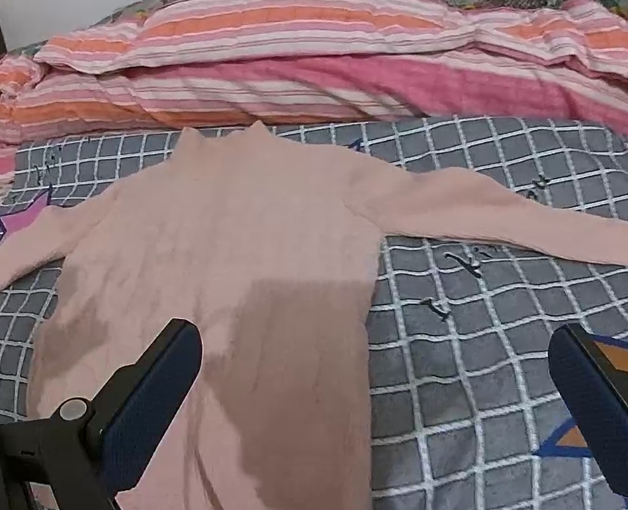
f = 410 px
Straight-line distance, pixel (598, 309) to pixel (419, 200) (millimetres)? about 222 mm
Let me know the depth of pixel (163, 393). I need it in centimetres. about 9.3 cm
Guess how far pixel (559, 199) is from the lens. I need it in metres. about 0.424 m
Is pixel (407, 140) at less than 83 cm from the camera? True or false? true
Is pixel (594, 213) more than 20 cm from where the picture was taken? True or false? true
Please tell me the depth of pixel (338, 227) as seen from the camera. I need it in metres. about 0.434 m
